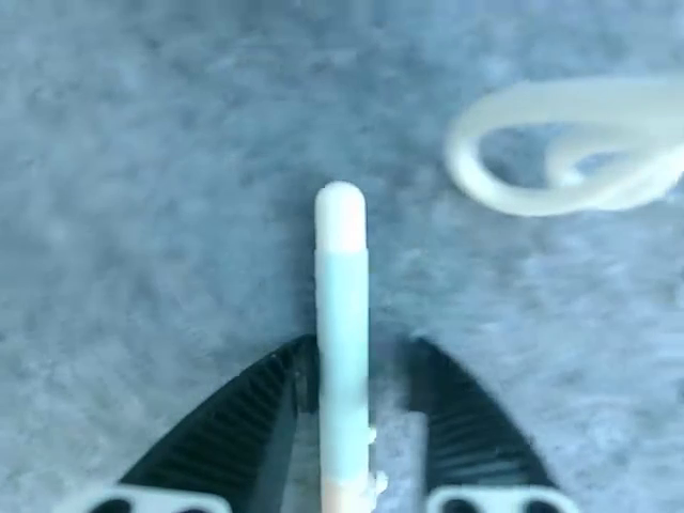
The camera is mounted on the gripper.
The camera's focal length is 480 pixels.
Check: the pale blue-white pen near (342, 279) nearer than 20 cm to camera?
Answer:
Yes
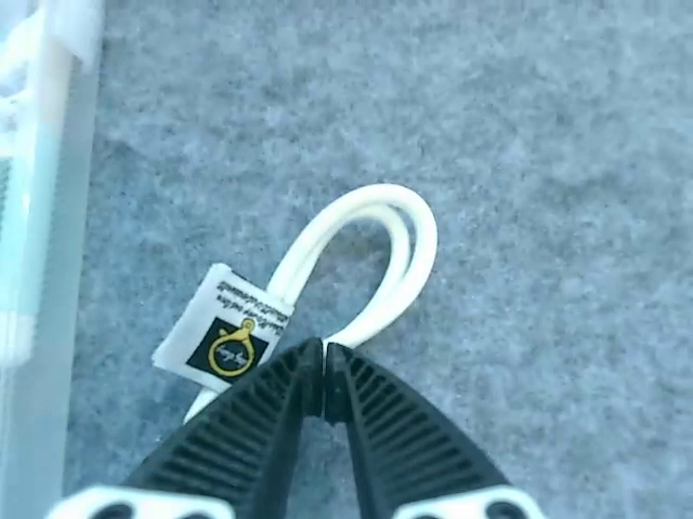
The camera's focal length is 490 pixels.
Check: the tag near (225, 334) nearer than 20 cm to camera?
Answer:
Yes
